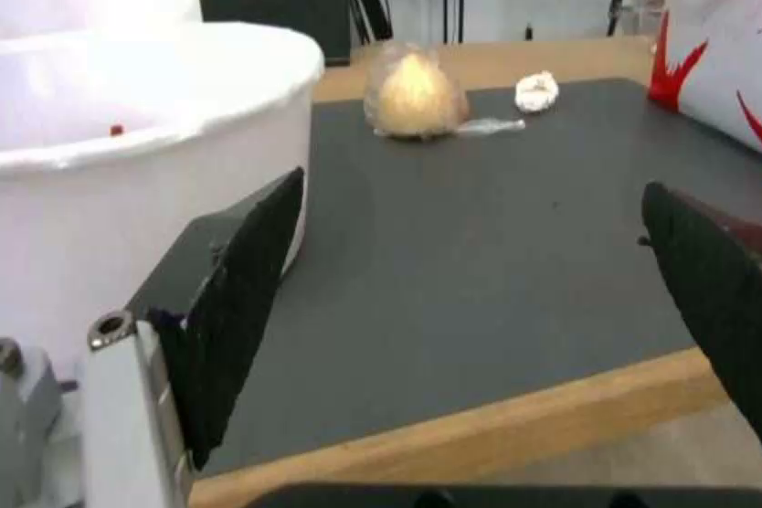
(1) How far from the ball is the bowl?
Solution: Close to 278 mm.
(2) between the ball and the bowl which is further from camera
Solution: The ball, it's more distant.
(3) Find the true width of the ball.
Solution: I'd put it at 95 mm.
